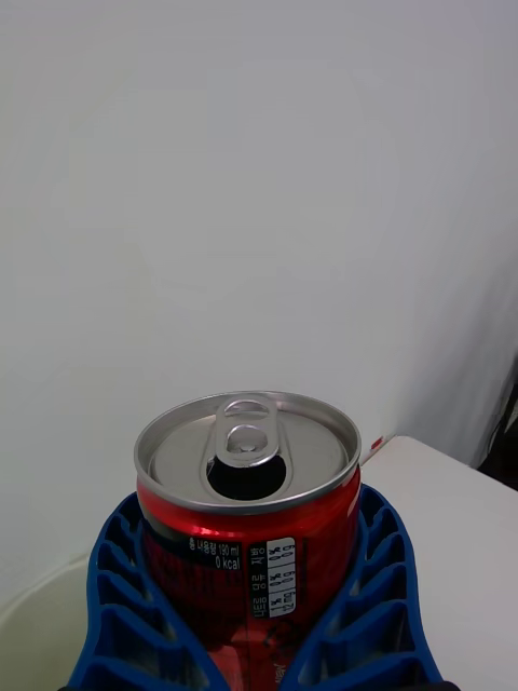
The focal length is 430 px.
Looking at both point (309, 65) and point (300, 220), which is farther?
point (300, 220)

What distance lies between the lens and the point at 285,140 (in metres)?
0.400

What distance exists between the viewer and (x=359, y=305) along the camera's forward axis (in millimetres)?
597

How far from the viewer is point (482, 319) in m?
1.001

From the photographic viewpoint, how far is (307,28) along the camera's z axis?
0.368m

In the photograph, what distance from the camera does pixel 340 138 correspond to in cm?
45.0

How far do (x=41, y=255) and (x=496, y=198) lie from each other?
0.826m

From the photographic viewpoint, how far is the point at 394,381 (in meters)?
0.764

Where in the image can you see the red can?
(250, 507)

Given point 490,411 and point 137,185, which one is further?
point 490,411

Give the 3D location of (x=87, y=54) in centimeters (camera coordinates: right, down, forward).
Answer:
(-10.6, -18.3, 26.3)

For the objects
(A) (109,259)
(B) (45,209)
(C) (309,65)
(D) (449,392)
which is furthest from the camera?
(D) (449,392)

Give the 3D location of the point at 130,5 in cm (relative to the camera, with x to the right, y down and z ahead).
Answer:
(-8.2, -21.9, 26.9)

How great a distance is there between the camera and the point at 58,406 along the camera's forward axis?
334 mm

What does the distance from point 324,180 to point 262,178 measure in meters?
0.092

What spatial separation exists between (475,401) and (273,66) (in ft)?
3.604

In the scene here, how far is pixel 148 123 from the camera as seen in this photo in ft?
1.000

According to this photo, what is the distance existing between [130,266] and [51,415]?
0.133m
